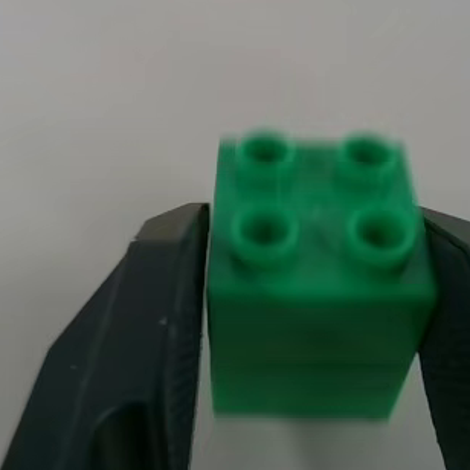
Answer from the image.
the green cube width, estimated ... 0.031 m.
